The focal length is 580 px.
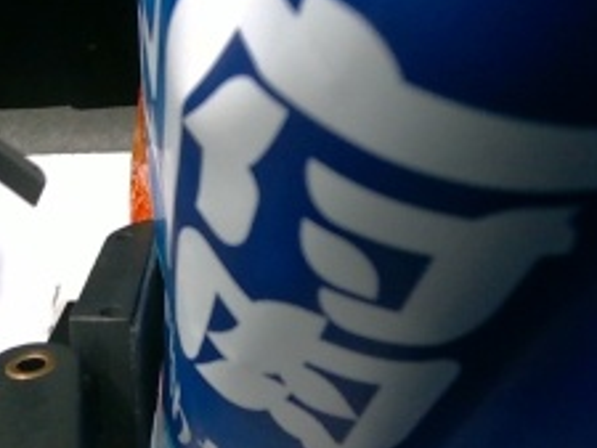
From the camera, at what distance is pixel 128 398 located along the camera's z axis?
0.245 feet

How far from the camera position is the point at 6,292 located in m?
0.343

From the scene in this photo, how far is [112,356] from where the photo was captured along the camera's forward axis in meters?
0.074

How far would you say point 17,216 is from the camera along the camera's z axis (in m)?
0.385

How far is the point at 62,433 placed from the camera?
5.8cm

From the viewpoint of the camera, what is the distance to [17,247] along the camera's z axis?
1.205 ft

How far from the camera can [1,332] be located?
32.5cm

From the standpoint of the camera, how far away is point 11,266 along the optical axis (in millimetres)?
357

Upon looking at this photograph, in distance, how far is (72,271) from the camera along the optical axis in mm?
366
